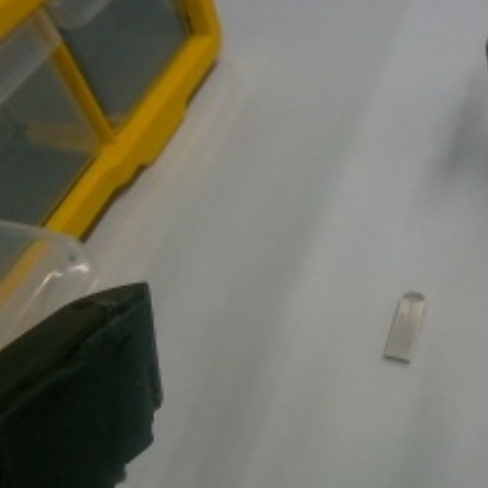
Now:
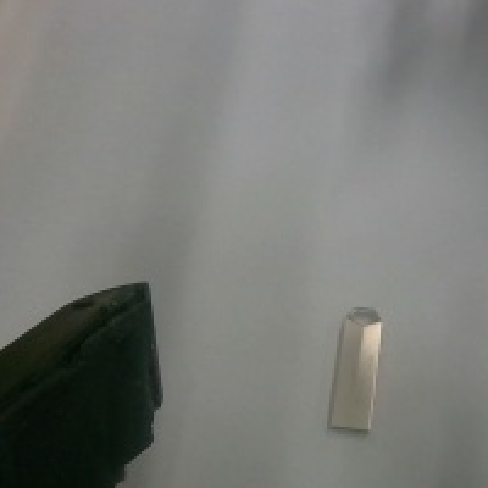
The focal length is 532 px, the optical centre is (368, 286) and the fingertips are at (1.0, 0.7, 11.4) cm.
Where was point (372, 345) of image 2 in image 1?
[417, 312]
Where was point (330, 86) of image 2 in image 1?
[408, 167]
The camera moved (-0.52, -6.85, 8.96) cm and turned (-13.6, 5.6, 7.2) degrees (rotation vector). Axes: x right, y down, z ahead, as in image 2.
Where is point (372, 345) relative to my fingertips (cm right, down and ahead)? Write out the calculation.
In image 1: (417, 312)
Lens distortion: small
Without the rotation = (417, 312) rotated by (13.6, -5.6, -7.2) degrees = (360, 182)
Parallax in y = 182 - 345 = -163 px
Pixels from centre = 182 - 286 = -104 px
Depth = (focal length * move down - pixels from centre * move ahead) / parallax = (532 * (-6.85) - (-104) * 8.96) / (-163) = (-3644.2 - (-931.84)) / (-163) = -2712.36 / (-163) = 16.6 cm
Right of the camera = (x - centre x) * depth / focal length = (372 - 368) * 16.6 / 532 = 0.1 cm
Down from the camera = (y - centre y) * depth / focal length = (345 - 286) * 16.6 / 532 = 1.8 cm
From the fingertips = (right, down, depth) - fingertips = (0.1, 1.8, 16.6) - (1.0, 0.7, 11.4) = (-0.9, 1.1, 5.2) cm
Between the fingers? no
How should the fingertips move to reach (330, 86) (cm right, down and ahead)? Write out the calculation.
In image 1: (408, 167)
Lens distortion: small
Without the rotation = (408, 167) rotated by (13.6, -5.6, -7.2) degrees = (332, 23)
Parallax in y = 23 - 86 = -63 px
Pixels from centre = 23 - 286 = -263 px
Depth = (focal length * move down - pixels from centre * move ahead) / parallax = (532 * (-6.85) - (-263) * 8.96) / (-63) = (-3644.2 - (-2356.48)) / (-63) = -1287.72 / (-63) = 20.4 cm
Right of the camera = (x - centre x) * depth / focal length = (330 - 368) * 20.4 / 532 = -1.5 cm
Down from the camera = (y - centre y) * depth / focal length = (86 - 286) * 20.4 / 532 = -7.7 cm
From the fingertips = (right, down, depth) - fingertips = (-1.5, -7.7, 20.4) - (1.0, 0.7, 11.4) = (-2.5, -8.4, 9.0) cm
Between the fingers? no
